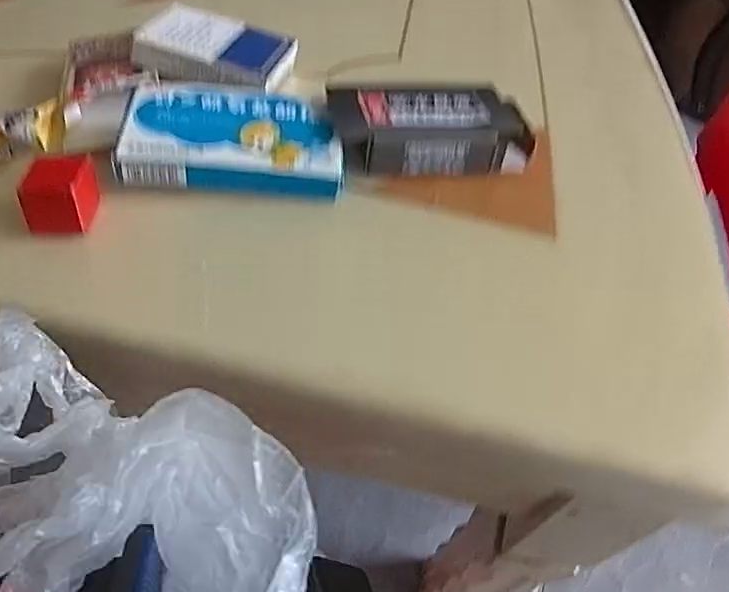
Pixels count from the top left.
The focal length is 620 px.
<question>What's the depth to the plastic bag at pixel (183, 489) in centimetres? Format: JSON</question>
<answer>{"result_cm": 10.1}</answer>
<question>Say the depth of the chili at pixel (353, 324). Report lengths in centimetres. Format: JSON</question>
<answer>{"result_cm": null}</answer>
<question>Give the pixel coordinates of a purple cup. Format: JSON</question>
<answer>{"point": null}</answer>
